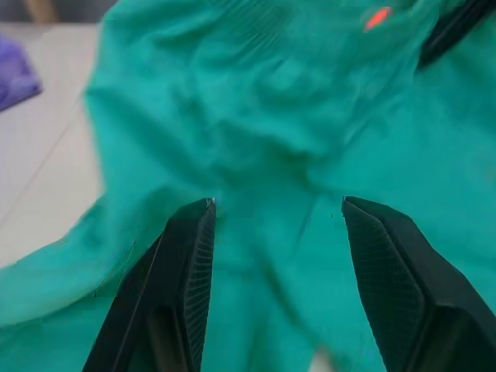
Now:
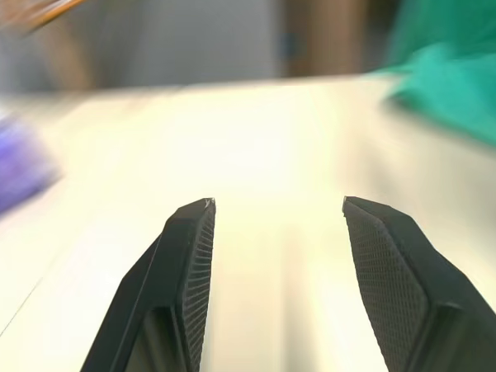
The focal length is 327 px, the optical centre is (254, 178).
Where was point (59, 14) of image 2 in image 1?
out of view
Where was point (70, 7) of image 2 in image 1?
out of view
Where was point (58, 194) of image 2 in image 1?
[46, 100]
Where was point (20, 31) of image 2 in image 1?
out of view
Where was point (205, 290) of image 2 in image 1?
on the gripper
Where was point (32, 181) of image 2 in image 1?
[25, 86]
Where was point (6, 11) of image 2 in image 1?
out of view
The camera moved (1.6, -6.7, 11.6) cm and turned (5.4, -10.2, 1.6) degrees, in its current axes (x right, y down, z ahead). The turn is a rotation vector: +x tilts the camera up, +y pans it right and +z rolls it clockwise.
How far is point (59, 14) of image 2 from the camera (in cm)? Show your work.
Match in image 1: out of view, so can't triangulate
Depth ≈ 40.3 cm
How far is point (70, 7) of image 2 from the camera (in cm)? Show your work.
Match in image 1: out of view, so can't triangulate
Depth ≈ 41.1 cm
